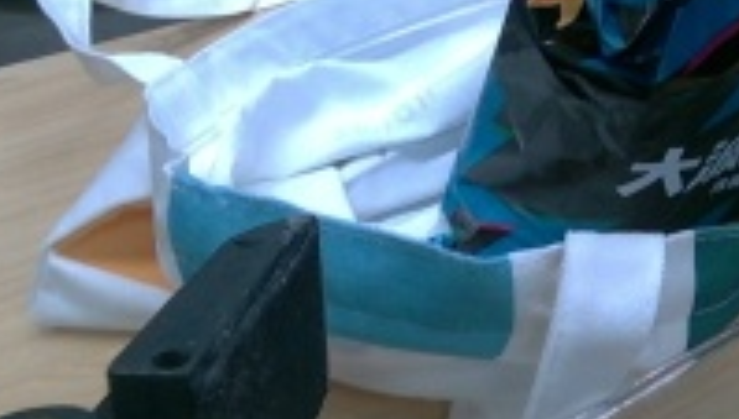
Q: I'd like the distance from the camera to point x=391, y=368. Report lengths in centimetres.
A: Point x=391, y=368 sits about 24.3 centimetres away.
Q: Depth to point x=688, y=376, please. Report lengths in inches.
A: Estimated at 11.0 inches.
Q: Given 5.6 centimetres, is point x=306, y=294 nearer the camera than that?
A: nope
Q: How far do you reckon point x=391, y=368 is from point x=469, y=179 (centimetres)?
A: About 7.0 centimetres apart.
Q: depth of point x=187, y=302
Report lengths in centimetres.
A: 8.3 centimetres.
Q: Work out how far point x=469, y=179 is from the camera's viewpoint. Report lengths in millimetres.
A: Looks like 272 millimetres.
